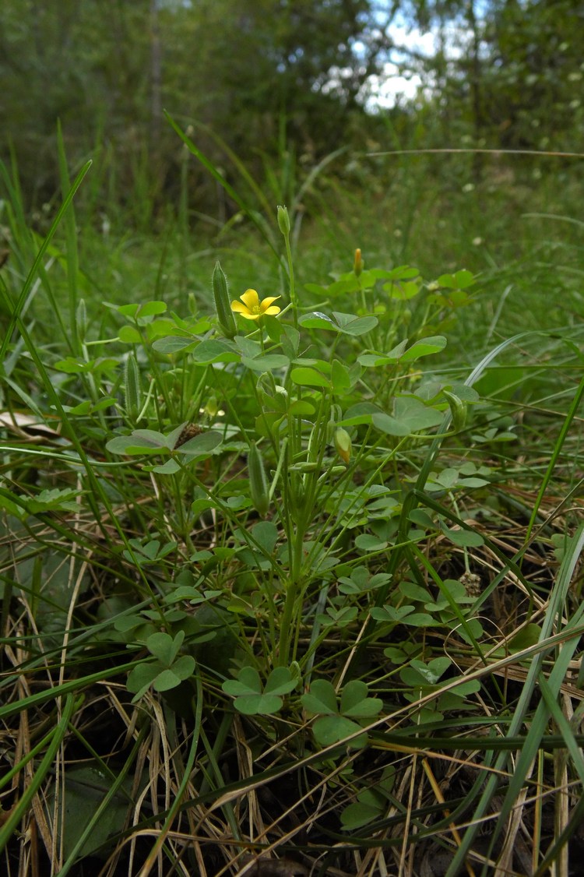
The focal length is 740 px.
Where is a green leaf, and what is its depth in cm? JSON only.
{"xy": [408, 417], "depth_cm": 18.4}
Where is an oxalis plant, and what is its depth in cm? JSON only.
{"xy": [291, 487], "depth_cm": 19.6}
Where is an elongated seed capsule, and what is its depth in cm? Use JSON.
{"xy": [223, 303], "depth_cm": 19.8}
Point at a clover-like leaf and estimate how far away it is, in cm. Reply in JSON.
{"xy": [255, 692], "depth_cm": 18.0}
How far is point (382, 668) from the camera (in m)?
0.222
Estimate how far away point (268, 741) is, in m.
0.199
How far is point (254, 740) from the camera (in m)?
0.200
